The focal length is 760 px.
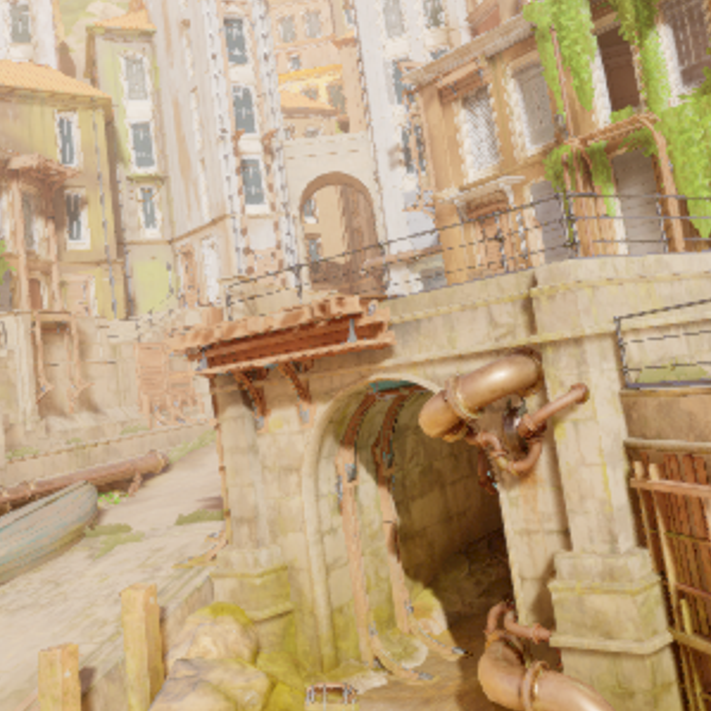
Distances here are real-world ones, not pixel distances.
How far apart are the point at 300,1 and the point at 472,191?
4611 centimetres

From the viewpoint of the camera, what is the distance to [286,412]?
14.1 m

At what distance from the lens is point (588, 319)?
10.3 metres

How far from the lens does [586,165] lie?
2135 centimetres

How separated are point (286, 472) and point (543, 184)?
13497mm

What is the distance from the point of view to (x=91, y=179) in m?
38.1

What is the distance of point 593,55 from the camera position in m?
20.8

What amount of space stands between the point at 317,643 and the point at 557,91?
1628 centimetres

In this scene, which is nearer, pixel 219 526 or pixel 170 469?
pixel 219 526

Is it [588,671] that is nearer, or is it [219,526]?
[588,671]

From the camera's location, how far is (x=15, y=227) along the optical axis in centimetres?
3440

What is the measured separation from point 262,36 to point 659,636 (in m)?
37.1

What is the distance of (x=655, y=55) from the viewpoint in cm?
1954

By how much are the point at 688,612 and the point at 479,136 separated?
18.7 metres

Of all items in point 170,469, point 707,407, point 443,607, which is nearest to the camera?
point 707,407

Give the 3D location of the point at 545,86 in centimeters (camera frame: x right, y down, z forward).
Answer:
(606, -855, 2289)

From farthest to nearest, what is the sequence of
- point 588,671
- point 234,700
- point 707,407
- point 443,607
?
point 443,607 > point 234,700 > point 588,671 > point 707,407

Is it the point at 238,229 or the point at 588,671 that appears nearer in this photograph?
the point at 588,671

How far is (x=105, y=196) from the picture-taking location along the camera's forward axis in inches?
1507

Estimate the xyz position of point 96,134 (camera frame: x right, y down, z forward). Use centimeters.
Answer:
(-1268, -1113, 3806)

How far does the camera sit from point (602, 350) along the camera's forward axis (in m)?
10.3

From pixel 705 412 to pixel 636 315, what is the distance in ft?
5.46

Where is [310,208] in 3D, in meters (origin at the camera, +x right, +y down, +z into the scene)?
(-2.90, -10.24, 51.54)
